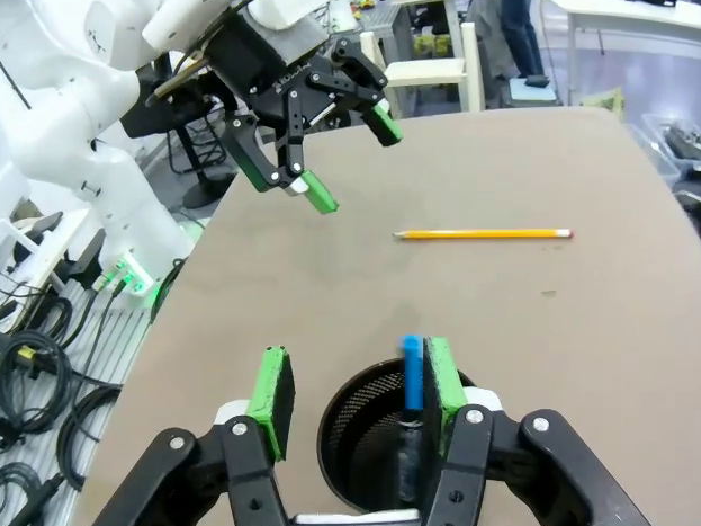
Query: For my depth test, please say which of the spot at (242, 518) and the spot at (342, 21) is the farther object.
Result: the spot at (342, 21)
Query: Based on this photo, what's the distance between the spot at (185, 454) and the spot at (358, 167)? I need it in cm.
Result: around 48.7 centimetres
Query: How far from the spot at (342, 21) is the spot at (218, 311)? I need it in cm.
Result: around 191.8 centimetres
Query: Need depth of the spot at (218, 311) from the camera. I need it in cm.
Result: around 40.4 centimetres
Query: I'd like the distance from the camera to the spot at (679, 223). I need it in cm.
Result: around 33.0 centimetres
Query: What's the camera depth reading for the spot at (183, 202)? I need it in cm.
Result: around 242.1 centimetres
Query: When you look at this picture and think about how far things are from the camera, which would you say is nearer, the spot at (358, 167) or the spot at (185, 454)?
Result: the spot at (185, 454)
